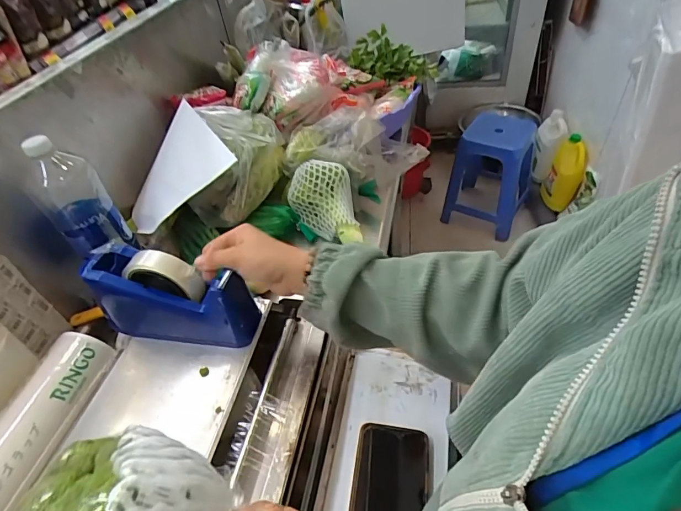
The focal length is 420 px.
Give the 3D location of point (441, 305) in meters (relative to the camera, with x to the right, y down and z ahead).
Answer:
(0.095, 0.048, 0.396)

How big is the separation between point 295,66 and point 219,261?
638mm

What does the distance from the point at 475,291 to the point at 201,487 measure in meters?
0.285

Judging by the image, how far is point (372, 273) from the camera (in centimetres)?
41.8

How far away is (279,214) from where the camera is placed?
821 mm

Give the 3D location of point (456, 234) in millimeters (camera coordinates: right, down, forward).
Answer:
(582, -107, 2117)

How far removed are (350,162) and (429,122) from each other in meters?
1.605

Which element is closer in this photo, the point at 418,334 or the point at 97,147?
the point at 418,334

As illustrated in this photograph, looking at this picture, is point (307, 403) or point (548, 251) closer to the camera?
point (548, 251)

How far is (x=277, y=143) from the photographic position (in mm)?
845

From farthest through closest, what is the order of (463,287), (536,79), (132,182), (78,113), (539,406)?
(536,79) → (132,182) → (78,113) → (463,287) → (539,406)

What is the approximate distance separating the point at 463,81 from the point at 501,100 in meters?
0.237

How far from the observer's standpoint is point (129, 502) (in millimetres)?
161

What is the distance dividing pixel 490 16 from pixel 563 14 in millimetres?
313

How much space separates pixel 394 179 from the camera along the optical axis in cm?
93.6

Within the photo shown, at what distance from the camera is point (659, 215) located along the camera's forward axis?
21.0cm

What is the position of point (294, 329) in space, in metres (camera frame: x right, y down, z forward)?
(-0.062, 0.099, 0.562)

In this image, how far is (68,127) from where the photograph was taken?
656mm

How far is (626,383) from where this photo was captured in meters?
0.198

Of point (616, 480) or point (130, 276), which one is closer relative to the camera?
point (616, 480)

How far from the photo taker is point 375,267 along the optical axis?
425 mm

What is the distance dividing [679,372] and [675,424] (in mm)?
24

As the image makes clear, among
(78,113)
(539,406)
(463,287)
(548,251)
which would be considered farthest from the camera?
(78,113)
